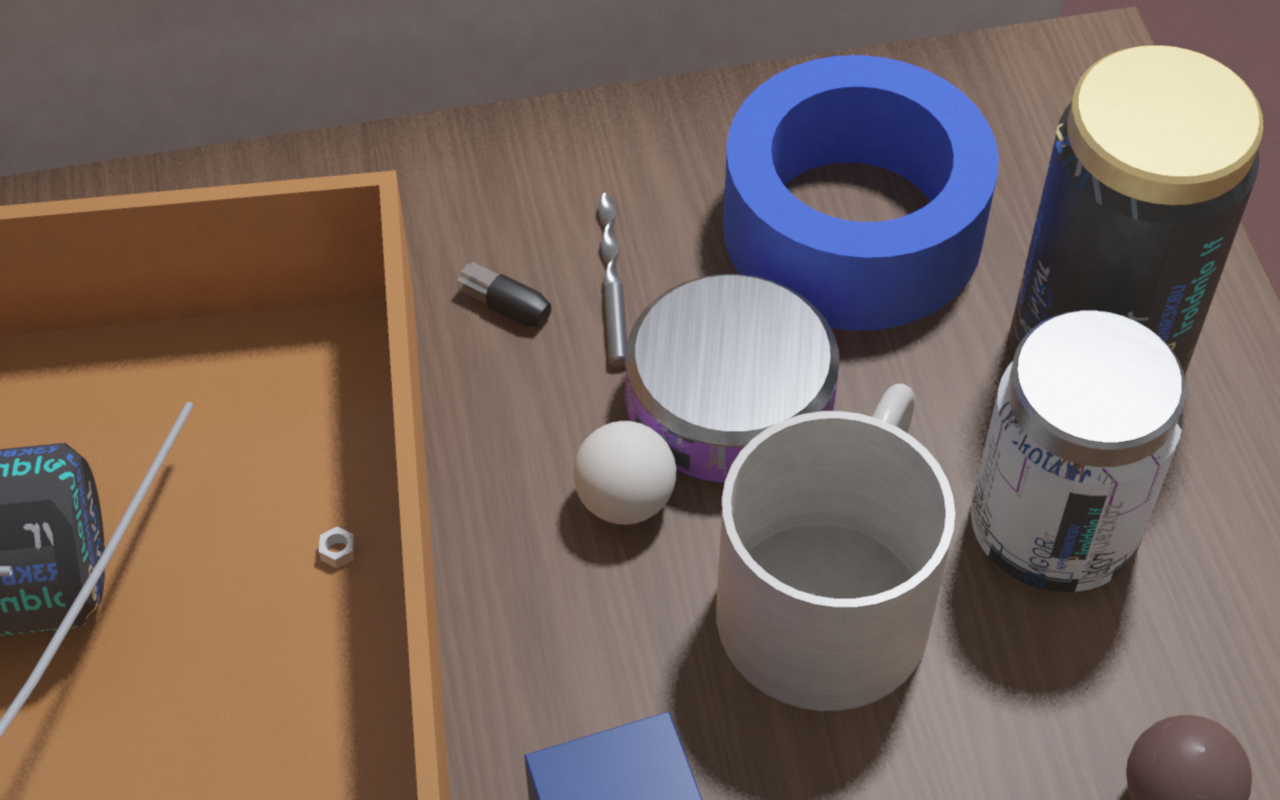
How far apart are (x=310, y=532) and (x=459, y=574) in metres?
0.06

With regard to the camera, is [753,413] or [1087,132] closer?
[1087,132]

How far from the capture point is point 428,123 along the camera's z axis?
3.081 feet

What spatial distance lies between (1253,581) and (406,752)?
0.33 metres

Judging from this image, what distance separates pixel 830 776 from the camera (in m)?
0.75

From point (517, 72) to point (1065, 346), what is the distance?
0.42m

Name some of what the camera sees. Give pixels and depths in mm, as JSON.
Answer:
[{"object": "ball", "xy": [624, 472], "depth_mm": 785}]

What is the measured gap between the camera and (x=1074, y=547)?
76.3 centimetres

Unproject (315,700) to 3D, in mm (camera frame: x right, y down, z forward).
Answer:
(-120, 111, 767)

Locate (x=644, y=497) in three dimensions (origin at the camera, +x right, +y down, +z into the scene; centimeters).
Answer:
(0.2, 3.7, 78.9)

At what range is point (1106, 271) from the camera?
76.9 centimetres

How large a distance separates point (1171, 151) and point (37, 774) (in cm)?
46.3

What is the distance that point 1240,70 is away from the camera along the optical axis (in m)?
2.26

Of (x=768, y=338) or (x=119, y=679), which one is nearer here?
(x=119, y=679)

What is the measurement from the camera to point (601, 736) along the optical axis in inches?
27.72

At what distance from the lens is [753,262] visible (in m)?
0.87

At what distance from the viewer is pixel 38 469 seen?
745 mm
